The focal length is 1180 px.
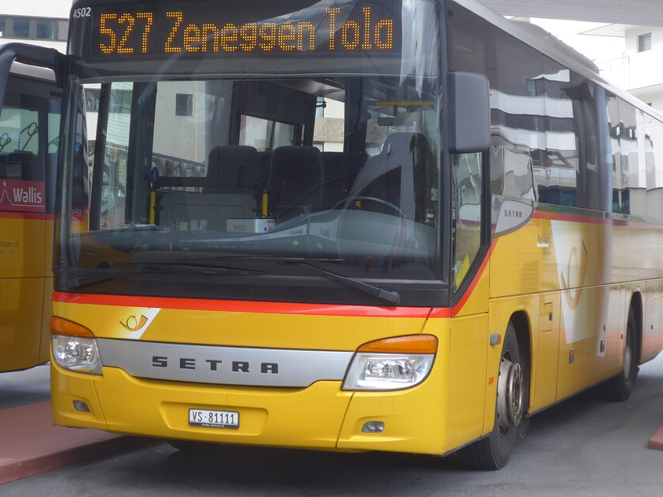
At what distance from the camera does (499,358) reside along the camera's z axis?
318 inches

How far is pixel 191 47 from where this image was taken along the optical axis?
7.20m

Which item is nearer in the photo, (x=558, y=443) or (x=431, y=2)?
(x=431, y=2)

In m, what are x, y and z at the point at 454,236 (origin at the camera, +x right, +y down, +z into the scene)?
(0.73, -0.07, 7.01)

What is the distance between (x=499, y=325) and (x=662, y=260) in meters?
7.62

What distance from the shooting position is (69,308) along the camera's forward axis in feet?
24.3

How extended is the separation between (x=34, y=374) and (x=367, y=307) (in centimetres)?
973

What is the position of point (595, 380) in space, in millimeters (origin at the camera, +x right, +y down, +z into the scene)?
(2552, 1273, 11537)

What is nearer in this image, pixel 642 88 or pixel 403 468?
pixel 403 468

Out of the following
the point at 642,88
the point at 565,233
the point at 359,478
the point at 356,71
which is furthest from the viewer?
the point at 642,88

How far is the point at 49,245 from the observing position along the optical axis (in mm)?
12061

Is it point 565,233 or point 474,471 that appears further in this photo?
point 565,233

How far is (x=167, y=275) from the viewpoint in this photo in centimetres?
708

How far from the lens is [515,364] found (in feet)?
28.0

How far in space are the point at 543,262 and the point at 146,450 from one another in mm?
3429

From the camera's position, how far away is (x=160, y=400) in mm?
7065

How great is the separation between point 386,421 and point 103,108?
104 inches

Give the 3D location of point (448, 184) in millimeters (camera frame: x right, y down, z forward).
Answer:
(685, -376, 6896)

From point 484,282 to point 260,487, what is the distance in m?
1.99

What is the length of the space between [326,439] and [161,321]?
1216 millimetres

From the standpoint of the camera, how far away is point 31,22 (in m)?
67.2

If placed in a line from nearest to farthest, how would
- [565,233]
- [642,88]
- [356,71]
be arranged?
[356,71]
[565,233]
[642,88]

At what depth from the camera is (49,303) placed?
39.8 ft
